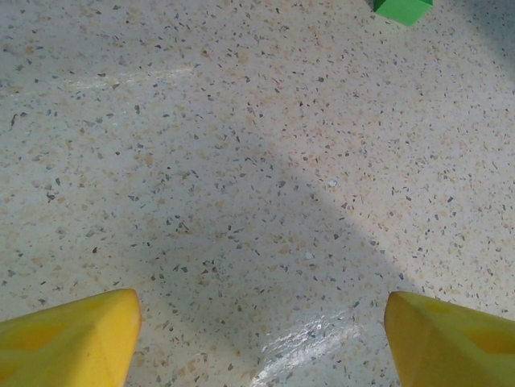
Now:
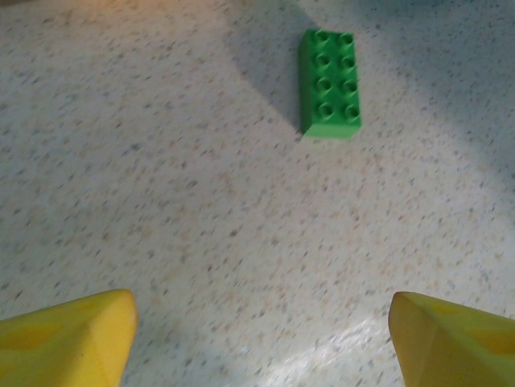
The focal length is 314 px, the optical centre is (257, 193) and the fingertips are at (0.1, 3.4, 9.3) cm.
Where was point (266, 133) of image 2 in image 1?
[347, 4]
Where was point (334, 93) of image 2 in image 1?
out of view
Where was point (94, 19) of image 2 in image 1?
out of view
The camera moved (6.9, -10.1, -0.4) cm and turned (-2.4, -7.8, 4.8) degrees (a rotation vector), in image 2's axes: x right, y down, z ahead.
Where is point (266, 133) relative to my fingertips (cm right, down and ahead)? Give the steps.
Same point in image 1: (347, 4)
Lens distortion: small
Without the rotation = (347, 4) rotated by (2.4, 7.8, -4.8) degrees = (380, -33)
Shift in y = -33 - 133 = -166 px
Pixels from centre = -33 - 193 = -226 px
Depth = (focal length * move down - pixels from centre * move ahead) / shift = (314 * (-10.1) - (-226) * (-0.4)) / (-166) = (-3171.4 - 90.4) / (-166) = -3261.8 / (-166) = 19.6 cm
Right of the camera = (x - centre x) * depth / focal length = (266 - 257) * 19.6 / 314 = 0.6 cm
Down from the camera = (y - centre y) * depth / focal length = (133 - 193) * 19.6 / 314 = -3.7 cm
Offset = (right, down, depth) - fingertips = (0.6, -3.7, 19.6) - (0.1, 3.4, 9.3) = (0.5, -7.1, 10.3) cm
Would closing now pinch that exact spot? no
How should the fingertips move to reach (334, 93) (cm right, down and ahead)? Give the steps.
Same point in image 1: out of view, so can't triangulate
Depth by eye: about 18.5 cm
Right of the camera = (x - centre x) * depth / focal length = (334 - 257) * 18.5 / 314 = 4.5 cm
Down from the camera = (y - centre y) * depth / focal length = (93 - 193) * 18.5 / 314 = -5.9 cm
Offset = (right, down, depth) - fingertips = (4.5, -5.9, 18.5) - (0.1, 3.4, 9.3) = (4.4, -9.3, 9.2) cm
Would closing now pinch that exact spot? no
